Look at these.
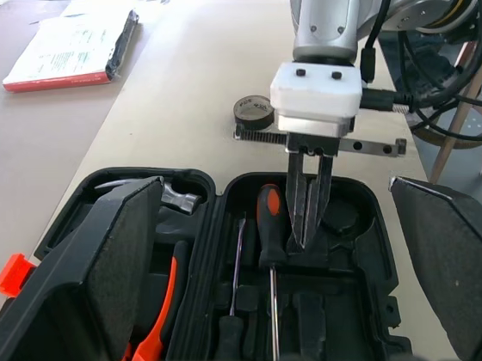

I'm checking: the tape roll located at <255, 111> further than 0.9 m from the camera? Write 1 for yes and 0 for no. 0
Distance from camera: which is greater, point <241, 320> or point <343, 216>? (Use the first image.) point <343, 216>
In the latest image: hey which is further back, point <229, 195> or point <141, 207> point <229, 195>
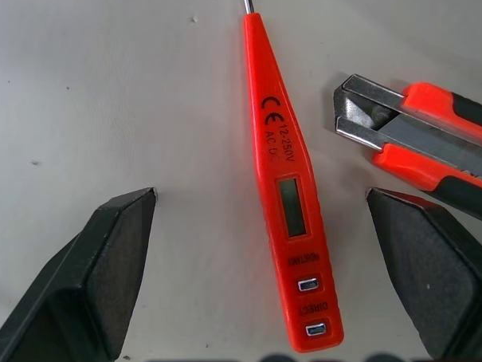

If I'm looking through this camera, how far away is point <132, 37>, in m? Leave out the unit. 0.099
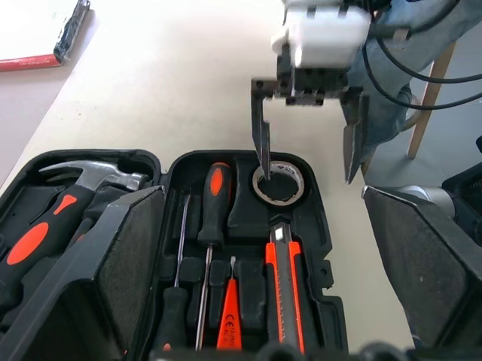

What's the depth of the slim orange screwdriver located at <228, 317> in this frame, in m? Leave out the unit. 0.200
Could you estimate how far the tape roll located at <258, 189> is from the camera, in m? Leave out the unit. 0.259
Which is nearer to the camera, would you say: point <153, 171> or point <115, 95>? point <153, 171>
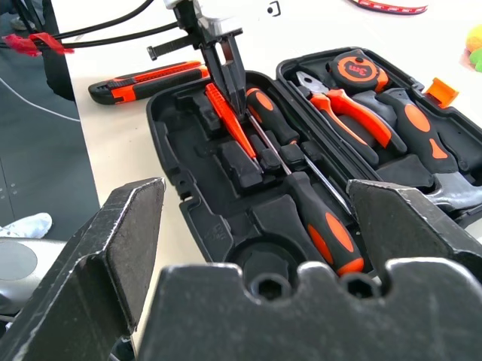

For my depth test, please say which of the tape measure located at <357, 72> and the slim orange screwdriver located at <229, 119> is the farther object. tape measure
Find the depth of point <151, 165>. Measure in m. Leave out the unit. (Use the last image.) 0.271
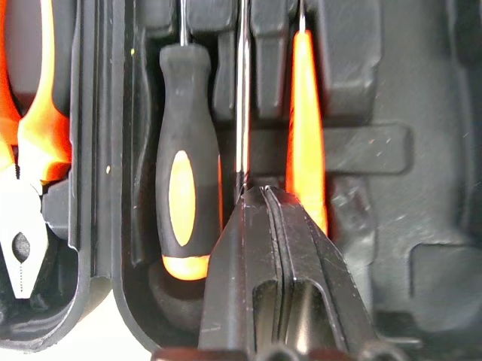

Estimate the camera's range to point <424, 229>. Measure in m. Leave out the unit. 0.110
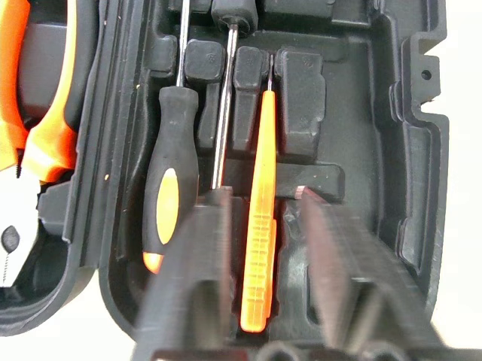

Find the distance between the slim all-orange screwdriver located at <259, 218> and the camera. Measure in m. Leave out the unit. 0.124
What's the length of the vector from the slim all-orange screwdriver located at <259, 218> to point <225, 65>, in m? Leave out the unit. 0.073
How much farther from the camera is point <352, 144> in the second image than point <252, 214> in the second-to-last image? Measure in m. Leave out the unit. 0.020
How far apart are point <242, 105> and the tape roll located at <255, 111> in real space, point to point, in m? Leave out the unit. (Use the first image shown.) 0.021
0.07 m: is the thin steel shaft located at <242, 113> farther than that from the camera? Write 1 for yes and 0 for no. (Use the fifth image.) 1
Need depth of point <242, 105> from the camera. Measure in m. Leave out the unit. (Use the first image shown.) 0.408
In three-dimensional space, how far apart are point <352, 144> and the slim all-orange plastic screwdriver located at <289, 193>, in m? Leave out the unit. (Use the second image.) 0.027
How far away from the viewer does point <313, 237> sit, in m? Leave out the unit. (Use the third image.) 0.236
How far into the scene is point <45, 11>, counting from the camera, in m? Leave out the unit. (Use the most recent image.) 0.145
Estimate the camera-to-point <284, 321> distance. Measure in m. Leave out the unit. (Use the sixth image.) 0.120
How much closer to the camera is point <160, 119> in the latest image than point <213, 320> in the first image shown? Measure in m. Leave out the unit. 0.096
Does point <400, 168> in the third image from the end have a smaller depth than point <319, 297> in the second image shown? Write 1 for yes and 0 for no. 0
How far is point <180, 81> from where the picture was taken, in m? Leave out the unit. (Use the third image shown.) 0.398
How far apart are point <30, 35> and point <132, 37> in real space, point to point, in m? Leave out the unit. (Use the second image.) 0.032
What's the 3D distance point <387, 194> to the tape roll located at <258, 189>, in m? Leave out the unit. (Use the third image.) 0.172
